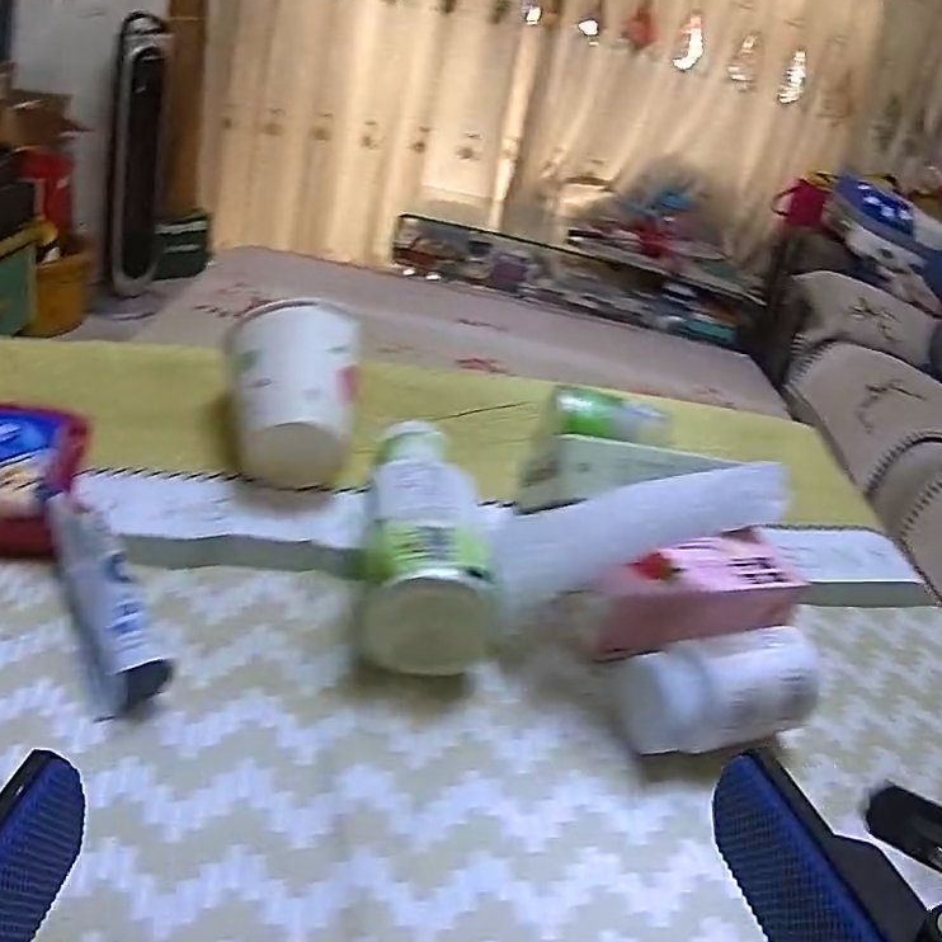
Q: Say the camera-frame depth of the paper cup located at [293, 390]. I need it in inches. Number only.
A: 15.0
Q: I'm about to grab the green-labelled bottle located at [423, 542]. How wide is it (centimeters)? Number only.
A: 5.2
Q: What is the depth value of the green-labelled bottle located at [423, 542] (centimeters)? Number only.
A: 30.2
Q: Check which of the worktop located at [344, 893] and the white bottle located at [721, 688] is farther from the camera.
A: white bottle
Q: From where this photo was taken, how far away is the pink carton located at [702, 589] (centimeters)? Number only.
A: 33.3
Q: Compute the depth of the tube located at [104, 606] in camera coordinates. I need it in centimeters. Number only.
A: 28.9
